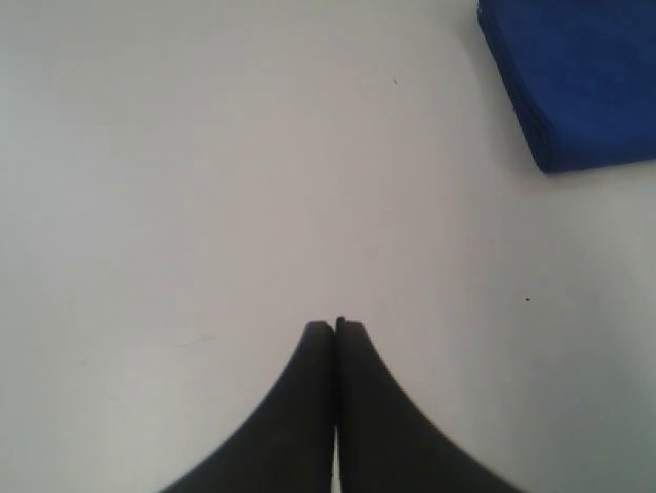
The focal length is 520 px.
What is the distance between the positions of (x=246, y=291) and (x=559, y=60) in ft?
0.92

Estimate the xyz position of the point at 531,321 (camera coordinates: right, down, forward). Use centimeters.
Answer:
(12.2, 4.5, 31.6)

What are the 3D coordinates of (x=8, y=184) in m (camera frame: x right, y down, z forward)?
(-0.223, -0.043, 0.364)

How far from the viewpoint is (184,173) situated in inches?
14.40

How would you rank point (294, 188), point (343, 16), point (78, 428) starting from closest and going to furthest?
point (78, 428) < point (294, 188) < point (343, 16)

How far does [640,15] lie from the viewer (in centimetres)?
39.5

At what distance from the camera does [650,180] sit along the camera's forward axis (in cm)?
35.4

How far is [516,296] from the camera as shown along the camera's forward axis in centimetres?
32.3

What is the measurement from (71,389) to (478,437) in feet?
0.76

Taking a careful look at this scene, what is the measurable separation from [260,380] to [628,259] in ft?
0.79

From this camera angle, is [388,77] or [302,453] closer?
[302,453]

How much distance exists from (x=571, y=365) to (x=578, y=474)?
5.7cm

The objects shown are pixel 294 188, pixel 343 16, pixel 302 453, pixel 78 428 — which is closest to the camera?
pixel 302 453

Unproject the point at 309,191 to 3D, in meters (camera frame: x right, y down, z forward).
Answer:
(-0.013, -0.038, 0.358)

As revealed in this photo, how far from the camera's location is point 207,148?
0.38 m

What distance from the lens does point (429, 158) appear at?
36.6 centimetres

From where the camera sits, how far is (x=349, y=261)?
0.33 meters

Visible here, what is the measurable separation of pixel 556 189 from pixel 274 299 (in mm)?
204

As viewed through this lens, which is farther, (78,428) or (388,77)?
(388,77)

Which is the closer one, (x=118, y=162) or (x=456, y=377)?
(x=456, y=377)

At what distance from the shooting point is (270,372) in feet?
1.01

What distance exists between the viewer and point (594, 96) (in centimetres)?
36.7

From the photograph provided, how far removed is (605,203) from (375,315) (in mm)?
174
